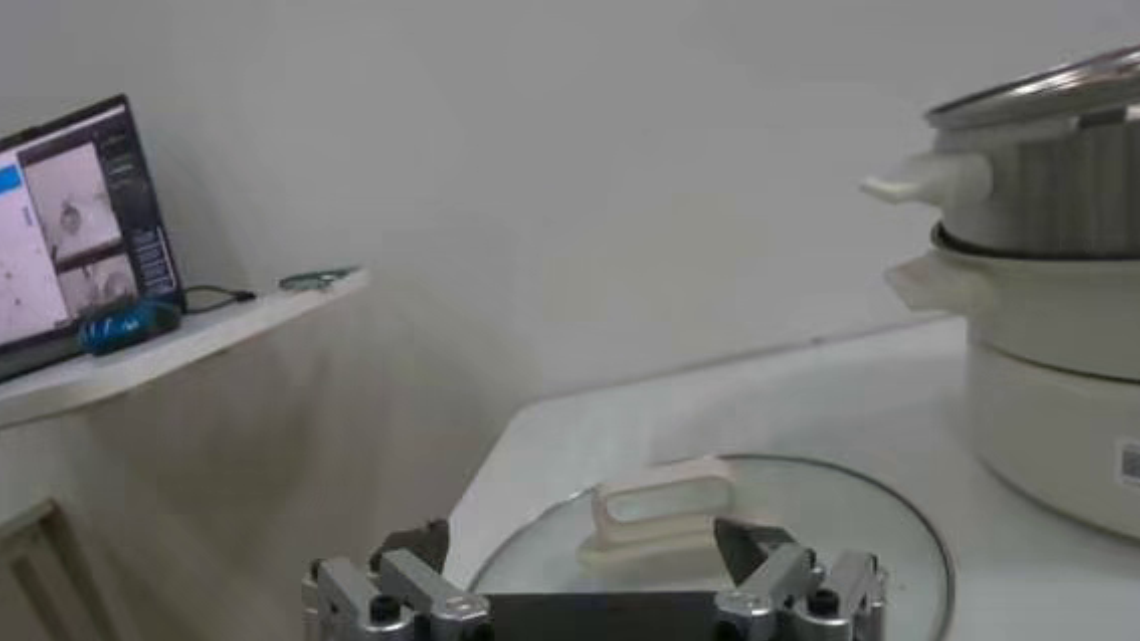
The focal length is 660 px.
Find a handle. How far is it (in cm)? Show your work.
Location: (947, 181)
Endpoints: (863, 181), (992, 181)
Size in the image = 992 - 863 = 129 px
Physical size ≈ 7.0 cm
Distance = focal length × physical size / size in the image = 660 × 7.0 / 129 = 35.8 cm
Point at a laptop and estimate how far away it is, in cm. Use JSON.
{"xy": [41, 222], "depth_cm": 79.0}
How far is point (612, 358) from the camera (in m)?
0.776
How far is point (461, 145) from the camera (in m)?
0.738
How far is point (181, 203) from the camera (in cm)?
84.3
